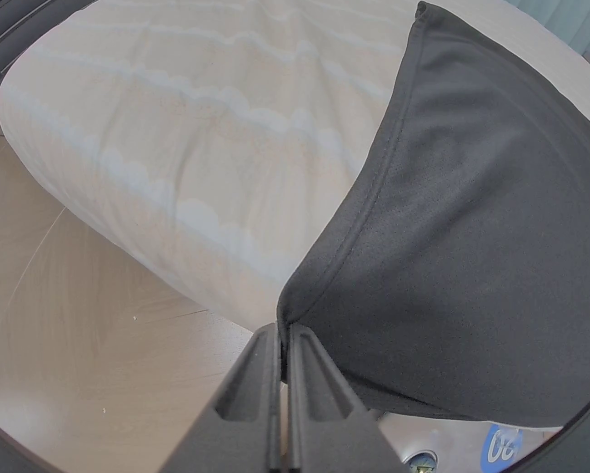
depth excess of the surface at 470,32 over the surface at 238,239:
8.0 centimetres.
3D dist the surface at 238,239 to the surface at 95,338:
61.1 centimetres.
viewer distance to the surface at 333,113:
13.7 centimetres.
the surface at 95,338/the surface at 290,280 farther from lens:
The surface at 95,338.
